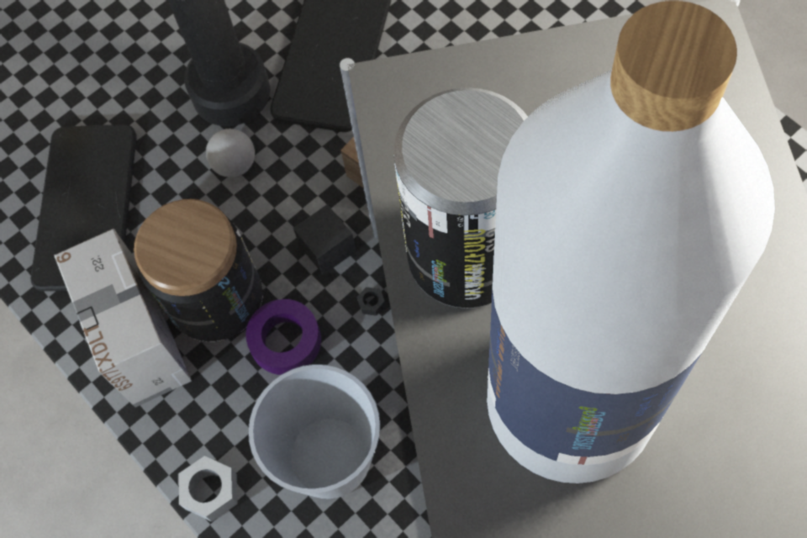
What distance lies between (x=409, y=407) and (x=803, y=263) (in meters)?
0.228

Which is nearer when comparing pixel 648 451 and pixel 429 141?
pixel 429 141

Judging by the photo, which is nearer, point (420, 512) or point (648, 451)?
point (648, 451)

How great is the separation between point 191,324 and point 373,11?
0.336 metres

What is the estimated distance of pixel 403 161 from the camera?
47.8cm

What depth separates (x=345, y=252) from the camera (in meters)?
0.849

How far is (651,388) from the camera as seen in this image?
39.7cm

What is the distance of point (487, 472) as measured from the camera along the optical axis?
0.542 metres

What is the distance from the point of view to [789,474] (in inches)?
20.98

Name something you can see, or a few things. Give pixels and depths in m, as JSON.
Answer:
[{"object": "nut", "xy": [371, 293], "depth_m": 0.839}, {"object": "bottle", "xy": [620, 245], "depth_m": 0.309}]

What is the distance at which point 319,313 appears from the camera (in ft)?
2.758

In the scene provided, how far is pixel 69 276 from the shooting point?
0.769 m

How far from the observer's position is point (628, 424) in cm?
44.0

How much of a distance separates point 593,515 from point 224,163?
461mm

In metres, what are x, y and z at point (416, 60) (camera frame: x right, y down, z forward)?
(0.008, -0.126, 0.645)

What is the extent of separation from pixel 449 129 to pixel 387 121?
0.494ft

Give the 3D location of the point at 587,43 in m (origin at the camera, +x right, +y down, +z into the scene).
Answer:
(0.111, -0.136, 0.643)
